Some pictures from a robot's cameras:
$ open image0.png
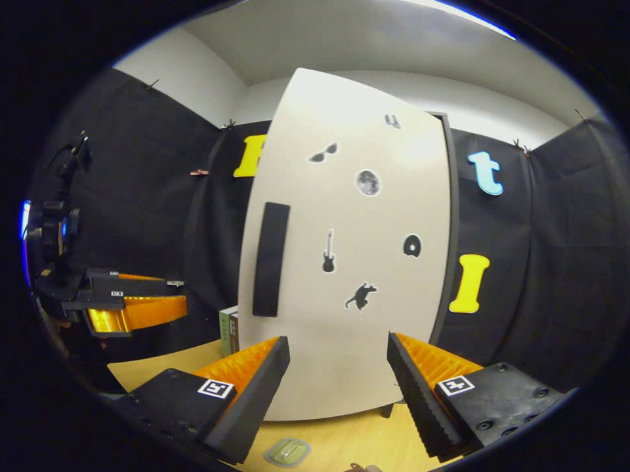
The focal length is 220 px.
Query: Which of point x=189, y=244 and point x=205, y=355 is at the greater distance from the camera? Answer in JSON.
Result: {"result": "point x=189, y=244"}
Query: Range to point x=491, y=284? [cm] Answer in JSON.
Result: {"result_cm": 68.9}
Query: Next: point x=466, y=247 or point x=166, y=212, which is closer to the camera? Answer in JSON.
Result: {"result": "point x=466, y=247"}
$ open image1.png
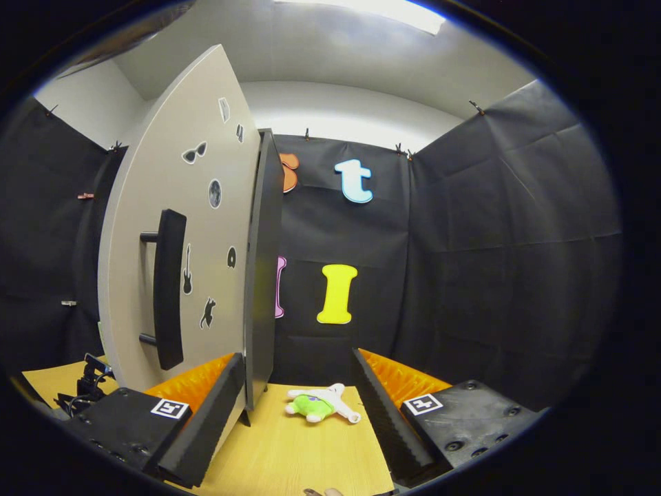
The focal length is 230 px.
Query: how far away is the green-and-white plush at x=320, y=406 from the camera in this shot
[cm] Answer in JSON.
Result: {"result_cm": 50.9}
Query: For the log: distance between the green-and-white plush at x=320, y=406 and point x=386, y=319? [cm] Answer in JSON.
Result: {"result_cm": 60.2}
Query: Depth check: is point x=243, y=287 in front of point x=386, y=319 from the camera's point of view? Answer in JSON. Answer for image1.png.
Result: {"result": true}
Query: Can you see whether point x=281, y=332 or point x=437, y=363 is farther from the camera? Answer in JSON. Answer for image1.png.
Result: {"result": "point x=281, y=332"}
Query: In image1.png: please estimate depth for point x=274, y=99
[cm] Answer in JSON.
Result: {"result_cm": 116.0}
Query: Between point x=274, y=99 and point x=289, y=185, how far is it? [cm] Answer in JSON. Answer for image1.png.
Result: {"result_cm": 86.8}
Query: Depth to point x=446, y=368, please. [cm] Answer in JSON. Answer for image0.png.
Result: {"result_cm": 7.3}
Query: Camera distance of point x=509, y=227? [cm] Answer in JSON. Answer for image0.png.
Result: {"result_cm": 67.4}
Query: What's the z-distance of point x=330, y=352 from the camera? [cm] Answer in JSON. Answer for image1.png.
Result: {"result_cm": 95.3}
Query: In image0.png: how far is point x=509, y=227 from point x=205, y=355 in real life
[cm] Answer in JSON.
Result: {"result_cm": 147.2}
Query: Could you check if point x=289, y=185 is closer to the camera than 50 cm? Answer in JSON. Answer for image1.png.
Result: {"result": false}
